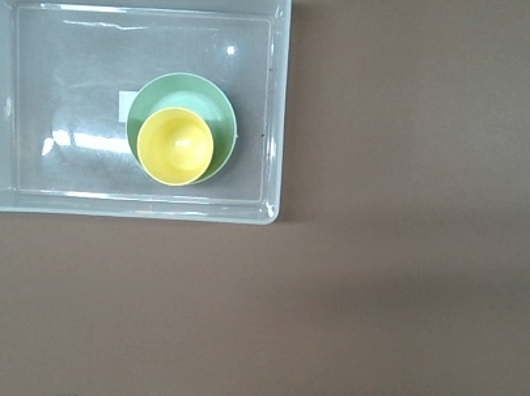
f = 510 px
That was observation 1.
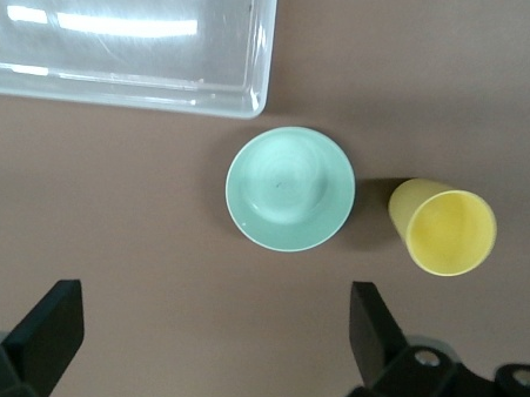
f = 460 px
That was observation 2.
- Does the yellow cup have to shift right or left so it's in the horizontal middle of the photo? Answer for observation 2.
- left
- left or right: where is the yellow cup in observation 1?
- left
